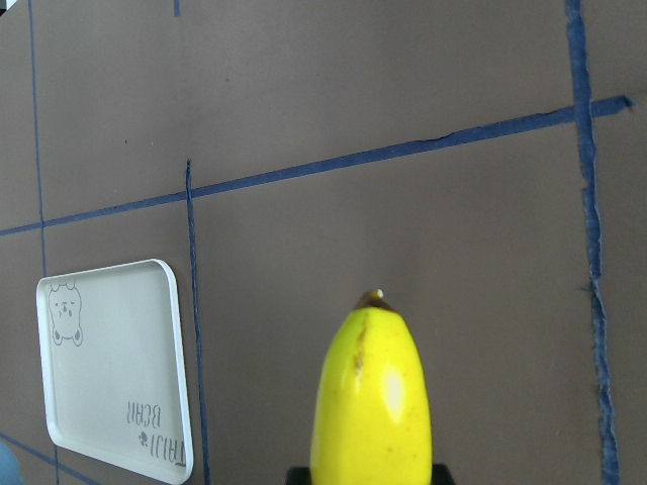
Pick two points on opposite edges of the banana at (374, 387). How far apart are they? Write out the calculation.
Real span ≈ 3.3 cm
Edges: (318, 387), (425, 387)
Span in the image = 425 − 318 = 107 px
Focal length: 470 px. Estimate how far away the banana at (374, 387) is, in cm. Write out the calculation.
Distance from the camera = focal length × real span ÷ span in the image = 470 × 3.3 ÷ 107 = 14.5 cm
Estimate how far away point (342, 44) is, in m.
0.402
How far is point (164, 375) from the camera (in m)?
0.575
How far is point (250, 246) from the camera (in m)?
0.479
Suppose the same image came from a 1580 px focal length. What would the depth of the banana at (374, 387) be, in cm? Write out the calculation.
Distance from the camera = focal length × real span ÷ span in the image = 1580 × 3.3 ÷ 107 = 48.7 cm
